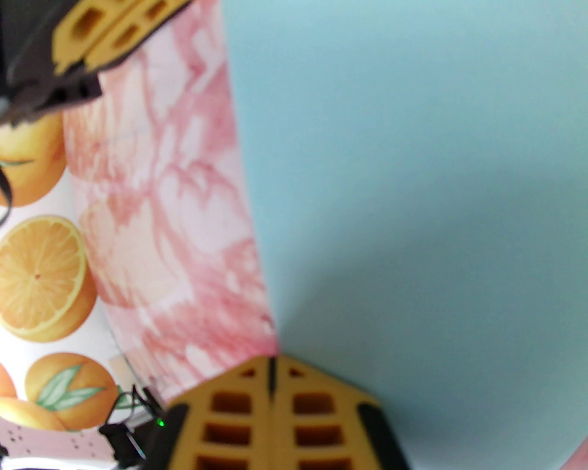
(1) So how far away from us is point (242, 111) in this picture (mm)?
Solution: I'd say 75 millimeters.
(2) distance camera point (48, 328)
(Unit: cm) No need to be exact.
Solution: About 51 centimeters.
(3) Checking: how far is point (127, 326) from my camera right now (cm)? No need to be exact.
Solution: I'd estimate 33 centimeters.
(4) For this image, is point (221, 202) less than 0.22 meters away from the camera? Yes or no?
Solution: Yes.
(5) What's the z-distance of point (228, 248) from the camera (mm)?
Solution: Depth: 97 millimeters.
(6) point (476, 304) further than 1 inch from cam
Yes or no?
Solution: Yes.
